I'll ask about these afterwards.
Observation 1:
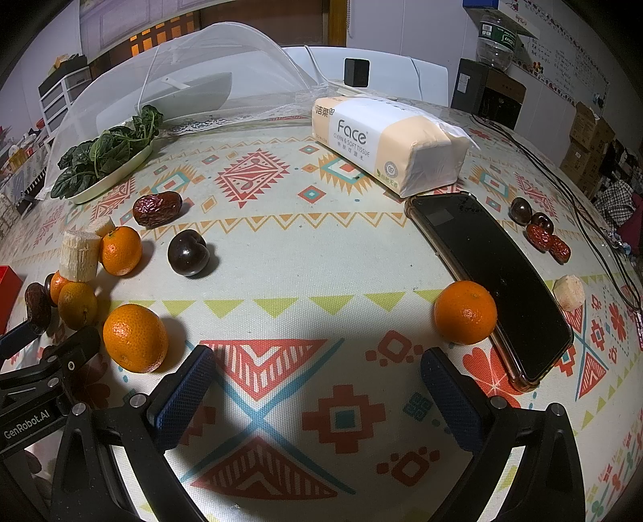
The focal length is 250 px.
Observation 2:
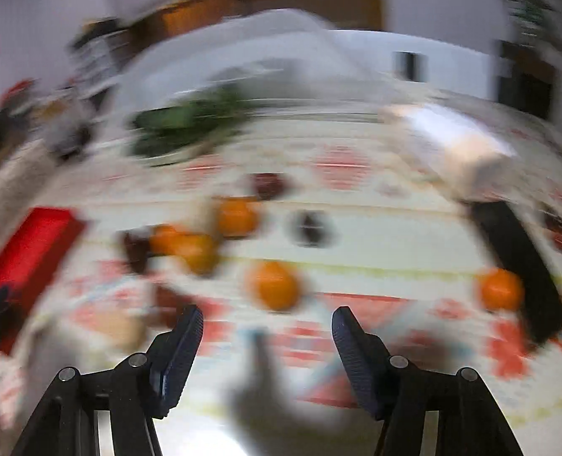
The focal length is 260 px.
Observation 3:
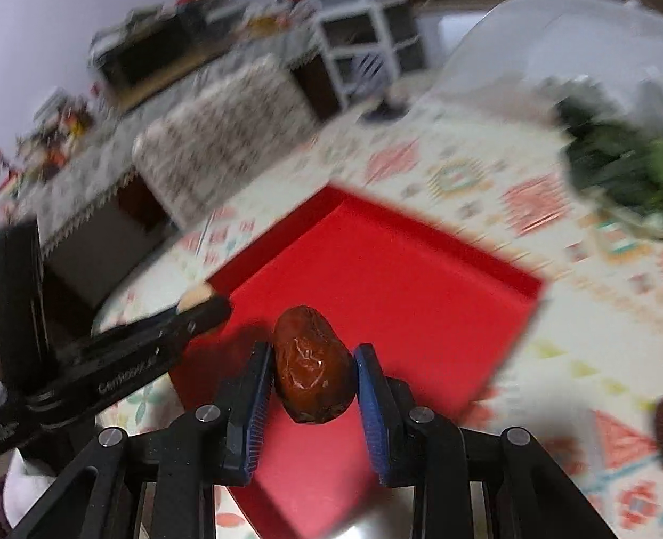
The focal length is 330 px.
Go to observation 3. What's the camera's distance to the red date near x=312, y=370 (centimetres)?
Approximately 10.1 centimeters.
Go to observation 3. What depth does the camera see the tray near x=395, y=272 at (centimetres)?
The depth is 26.8 centimeters.
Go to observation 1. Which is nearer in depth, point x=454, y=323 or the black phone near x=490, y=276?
Looks like point x=454, y=323.
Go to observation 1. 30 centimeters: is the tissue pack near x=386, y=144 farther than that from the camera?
No.
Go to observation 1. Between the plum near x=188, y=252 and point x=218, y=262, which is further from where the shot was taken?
Farther: point x=218, y=262
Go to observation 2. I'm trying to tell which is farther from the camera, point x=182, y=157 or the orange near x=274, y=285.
That's point x=182, y=157.
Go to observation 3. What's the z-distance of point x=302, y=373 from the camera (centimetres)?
10.1 centimeters, roughly.
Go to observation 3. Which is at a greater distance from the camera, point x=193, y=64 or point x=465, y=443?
The farther one is point x=193, y=64.
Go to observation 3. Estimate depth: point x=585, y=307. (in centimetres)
Looks like 19.0 centimeters.
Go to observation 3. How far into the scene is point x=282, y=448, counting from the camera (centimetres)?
I'd say 19.4 centimeters.
